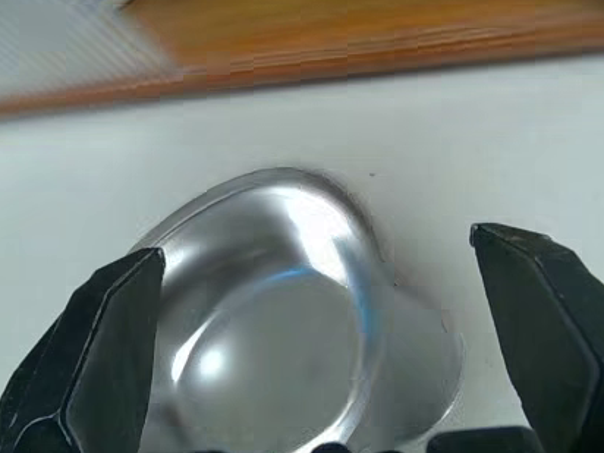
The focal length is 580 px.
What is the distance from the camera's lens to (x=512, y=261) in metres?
0.094

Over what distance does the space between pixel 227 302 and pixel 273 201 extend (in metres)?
0.047

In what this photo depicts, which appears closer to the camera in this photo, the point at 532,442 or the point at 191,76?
the point at 532,442

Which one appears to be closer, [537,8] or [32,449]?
[32,449]

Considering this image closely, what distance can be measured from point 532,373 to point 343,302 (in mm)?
126

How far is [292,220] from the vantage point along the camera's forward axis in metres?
0.222

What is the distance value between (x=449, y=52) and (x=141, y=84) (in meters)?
0.164

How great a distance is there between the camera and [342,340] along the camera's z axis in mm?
204

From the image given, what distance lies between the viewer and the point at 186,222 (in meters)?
0.225

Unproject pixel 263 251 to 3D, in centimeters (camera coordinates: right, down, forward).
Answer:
(-1.5, 1.0, 23.0)

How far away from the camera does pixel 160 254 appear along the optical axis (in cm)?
10.7

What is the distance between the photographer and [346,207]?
0.213 metres

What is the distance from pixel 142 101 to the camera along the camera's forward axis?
32.0 cm

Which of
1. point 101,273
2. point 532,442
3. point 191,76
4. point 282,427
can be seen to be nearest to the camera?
point 532,442

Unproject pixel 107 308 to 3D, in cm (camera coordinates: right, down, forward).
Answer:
(-2.8, 1.2, 8.1)

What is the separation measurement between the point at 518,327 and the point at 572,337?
18 mm

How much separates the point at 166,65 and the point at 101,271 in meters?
0.221

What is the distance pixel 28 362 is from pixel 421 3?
8.61 inches

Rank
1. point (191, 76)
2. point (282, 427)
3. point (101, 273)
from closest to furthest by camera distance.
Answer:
point (101, 273) < point (282, 427) < point (191, 76)

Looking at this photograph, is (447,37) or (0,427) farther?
(447,37)

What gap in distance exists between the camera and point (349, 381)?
7.75 inches

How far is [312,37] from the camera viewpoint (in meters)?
0.259

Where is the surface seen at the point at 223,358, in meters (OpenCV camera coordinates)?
(-0.031, 0.053, 0.227)
